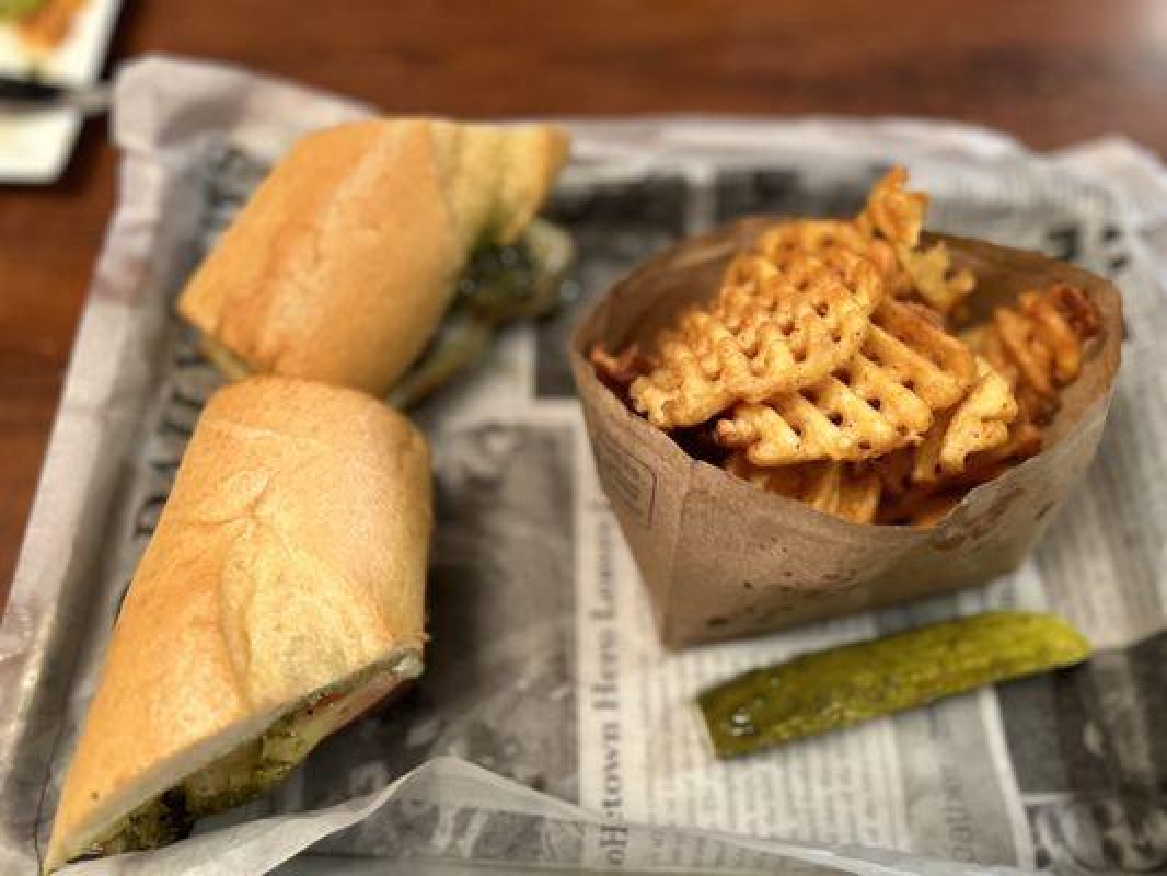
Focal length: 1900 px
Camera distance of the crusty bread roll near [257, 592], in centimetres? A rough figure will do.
46cm.

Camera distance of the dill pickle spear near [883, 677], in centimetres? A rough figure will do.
52cm.

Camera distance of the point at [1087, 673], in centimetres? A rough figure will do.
53cm.

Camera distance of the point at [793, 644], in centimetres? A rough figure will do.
53cm.

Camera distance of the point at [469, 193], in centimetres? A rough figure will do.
55cm.

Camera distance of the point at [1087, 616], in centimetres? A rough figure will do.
54cm.

